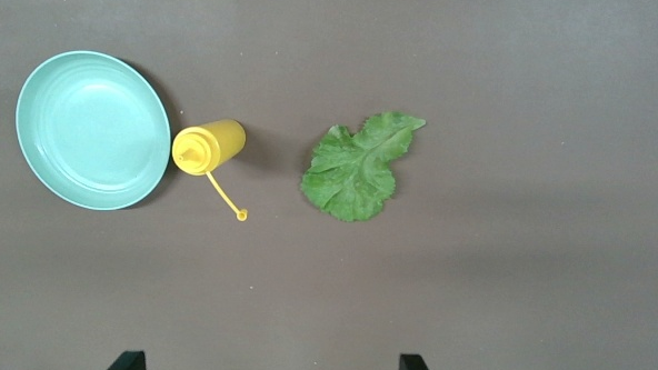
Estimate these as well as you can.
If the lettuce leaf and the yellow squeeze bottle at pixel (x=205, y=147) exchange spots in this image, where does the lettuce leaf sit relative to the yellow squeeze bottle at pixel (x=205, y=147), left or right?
left
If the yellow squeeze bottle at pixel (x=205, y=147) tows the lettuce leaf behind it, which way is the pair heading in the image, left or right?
left
